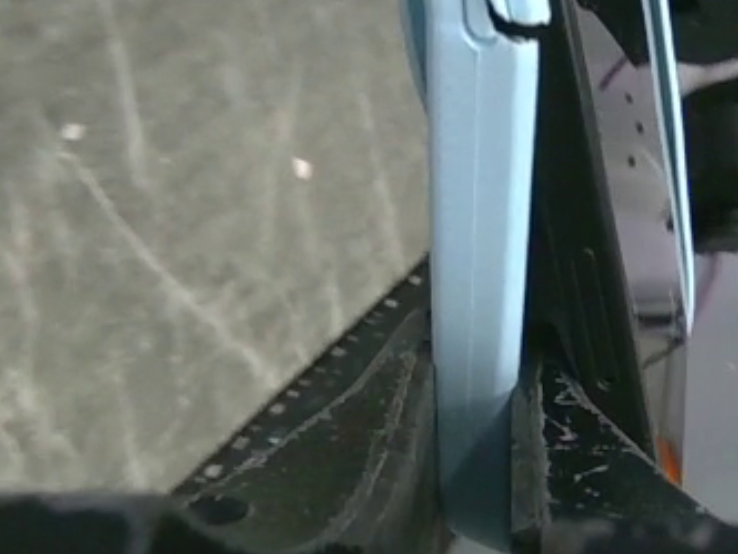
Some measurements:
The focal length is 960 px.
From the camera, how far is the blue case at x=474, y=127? Around 0.095 meters.
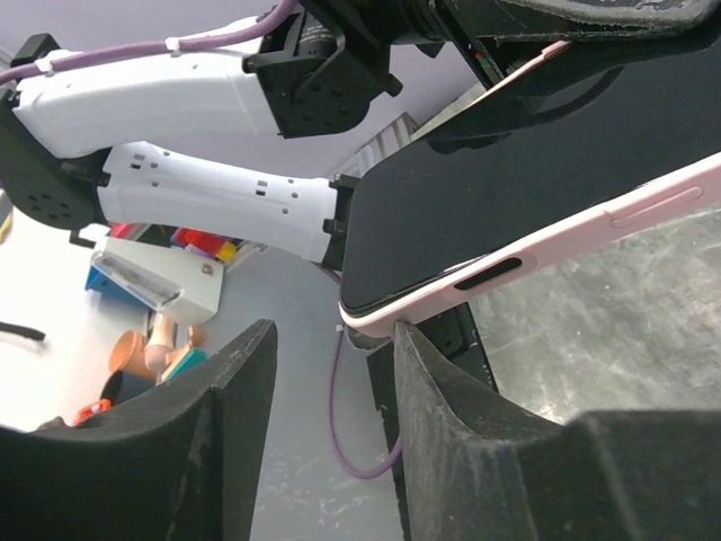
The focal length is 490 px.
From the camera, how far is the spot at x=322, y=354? Around 0.587 meters.
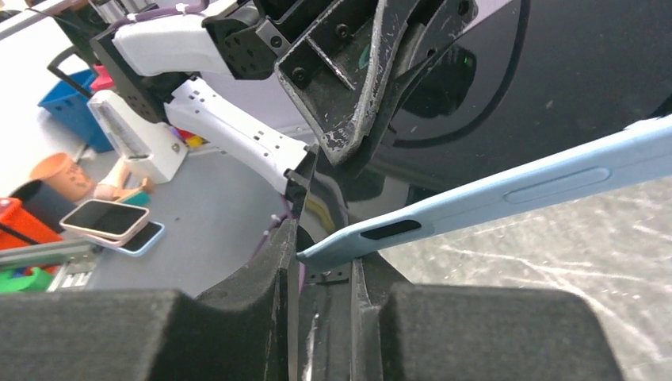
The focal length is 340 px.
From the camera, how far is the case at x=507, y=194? Around 0.075 meters.
